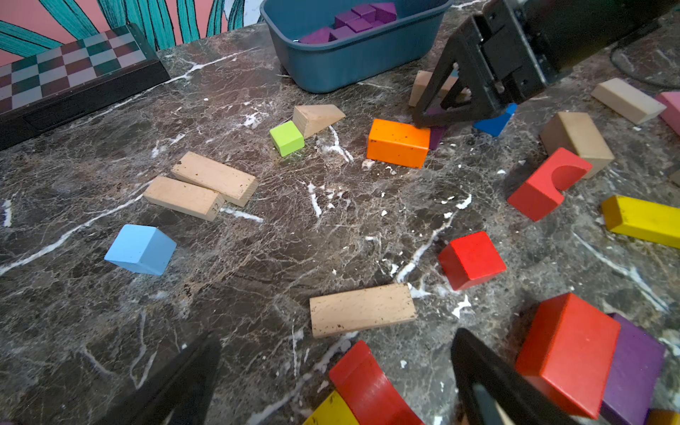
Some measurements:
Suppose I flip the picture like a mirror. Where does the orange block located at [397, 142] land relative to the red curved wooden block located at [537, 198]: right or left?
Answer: Right
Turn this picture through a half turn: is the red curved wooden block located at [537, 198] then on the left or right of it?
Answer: Left
